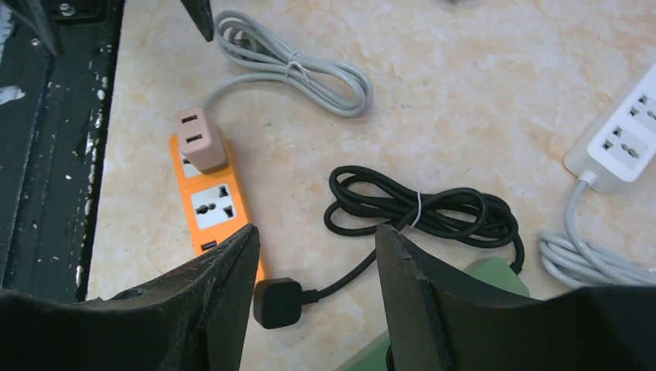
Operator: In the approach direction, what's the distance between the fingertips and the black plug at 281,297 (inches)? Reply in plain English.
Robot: Along the gripper's pointing direction, the black plug at 281,297 lies ahead of the fingertips by 0.9 inches.
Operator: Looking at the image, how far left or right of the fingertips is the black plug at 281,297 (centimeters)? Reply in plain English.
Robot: Seen from the wrist camera, the black plug at 281,297 is offset from the fingertips by 3.3 centimeters left.
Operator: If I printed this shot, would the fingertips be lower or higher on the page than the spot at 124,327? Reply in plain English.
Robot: In the shot, the fingertips appear higher than the spot at 124,327.
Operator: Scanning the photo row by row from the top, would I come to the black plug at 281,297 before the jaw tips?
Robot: No.
